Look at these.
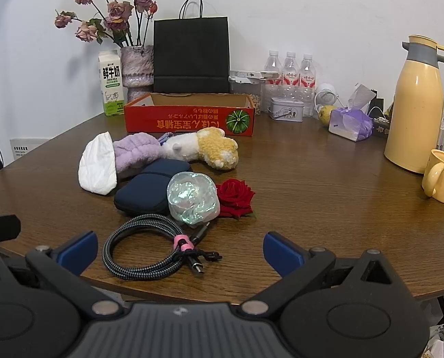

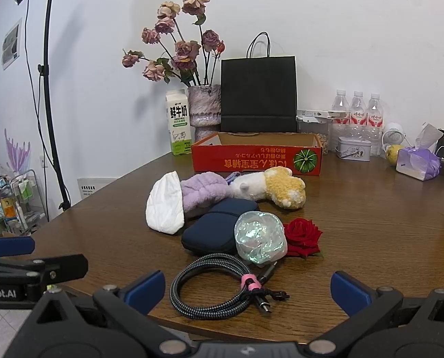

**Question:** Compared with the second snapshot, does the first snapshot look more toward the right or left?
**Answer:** Right.

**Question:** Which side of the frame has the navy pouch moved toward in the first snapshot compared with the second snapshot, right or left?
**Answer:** Left.

